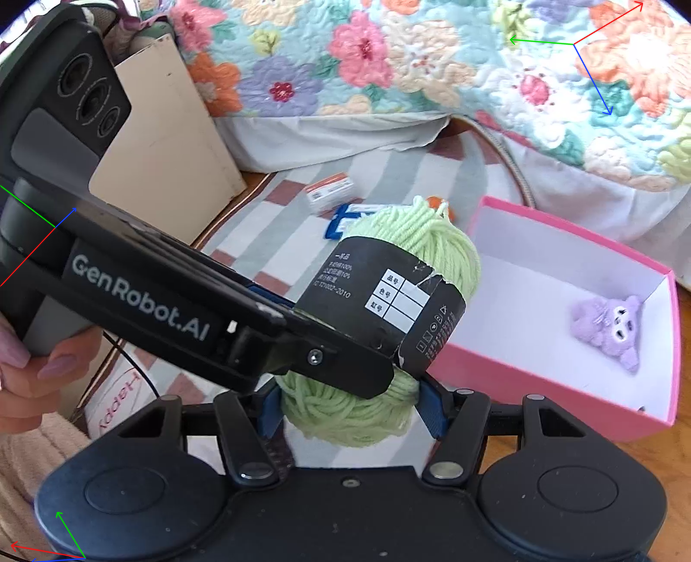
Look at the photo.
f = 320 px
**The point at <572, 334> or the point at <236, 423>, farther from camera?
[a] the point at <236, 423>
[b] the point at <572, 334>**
[b]

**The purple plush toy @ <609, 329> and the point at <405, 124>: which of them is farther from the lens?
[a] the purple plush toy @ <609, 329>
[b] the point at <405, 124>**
[b]

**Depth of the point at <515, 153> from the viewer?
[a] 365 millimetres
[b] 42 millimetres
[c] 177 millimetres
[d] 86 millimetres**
[a]

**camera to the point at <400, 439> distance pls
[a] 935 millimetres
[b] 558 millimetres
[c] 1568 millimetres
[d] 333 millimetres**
[d]

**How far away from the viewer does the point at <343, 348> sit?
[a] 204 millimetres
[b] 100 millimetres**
[b]

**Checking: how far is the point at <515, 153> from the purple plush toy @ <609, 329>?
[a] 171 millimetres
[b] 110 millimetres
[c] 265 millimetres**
[c]

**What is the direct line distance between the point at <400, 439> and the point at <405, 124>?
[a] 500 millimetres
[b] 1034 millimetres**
[a]

